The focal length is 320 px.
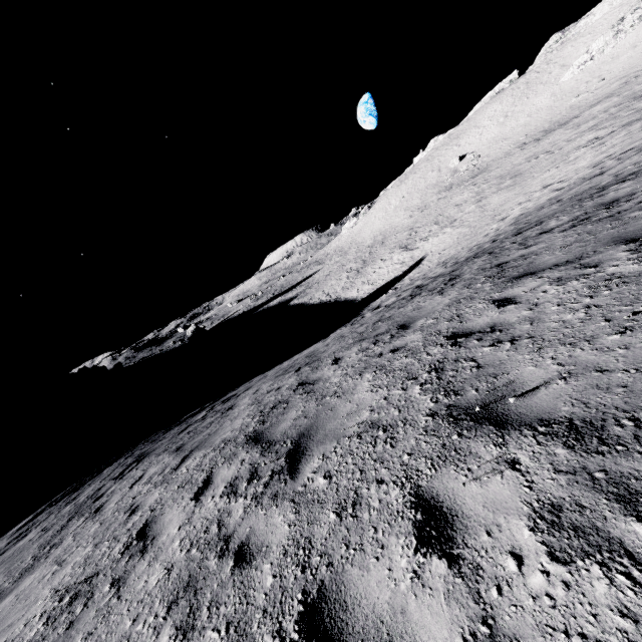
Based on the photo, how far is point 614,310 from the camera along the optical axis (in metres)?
3.50

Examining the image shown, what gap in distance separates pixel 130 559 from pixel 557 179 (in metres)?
27.9

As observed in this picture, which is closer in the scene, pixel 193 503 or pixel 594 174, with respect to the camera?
pixel 193 503

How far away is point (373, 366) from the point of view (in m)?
6.07

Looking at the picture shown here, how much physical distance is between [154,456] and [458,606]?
9.77 meters

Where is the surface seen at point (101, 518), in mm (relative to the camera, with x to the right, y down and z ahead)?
(-4729, 4253, 6926)

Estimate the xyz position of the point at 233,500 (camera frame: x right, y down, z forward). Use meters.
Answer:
(-1.18, 2.41, 4.33)

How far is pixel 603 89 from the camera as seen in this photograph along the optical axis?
1581 inches

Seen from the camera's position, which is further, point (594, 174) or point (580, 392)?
point (594, 174)

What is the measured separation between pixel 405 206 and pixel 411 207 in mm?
2969

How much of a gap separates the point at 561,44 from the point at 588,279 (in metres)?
85.2

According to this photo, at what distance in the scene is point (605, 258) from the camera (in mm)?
4680

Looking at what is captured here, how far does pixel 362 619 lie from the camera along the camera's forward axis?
6.86ft

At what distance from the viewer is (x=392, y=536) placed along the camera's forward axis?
8.21ft

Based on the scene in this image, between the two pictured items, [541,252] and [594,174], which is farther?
[594,174]

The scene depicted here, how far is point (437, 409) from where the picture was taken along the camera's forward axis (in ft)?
11.8

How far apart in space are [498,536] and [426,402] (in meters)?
1.83

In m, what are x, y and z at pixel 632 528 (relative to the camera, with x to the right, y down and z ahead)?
(1.67, 1.11, 1.72)

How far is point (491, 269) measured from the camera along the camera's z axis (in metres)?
8.17

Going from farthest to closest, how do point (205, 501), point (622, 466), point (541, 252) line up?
point (541, 252) > point (205, 501) > point (622, 466)

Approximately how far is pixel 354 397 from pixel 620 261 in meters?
4.17

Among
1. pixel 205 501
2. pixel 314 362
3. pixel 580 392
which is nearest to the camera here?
pixel 580 392

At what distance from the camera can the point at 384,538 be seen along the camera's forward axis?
2527 millimetres
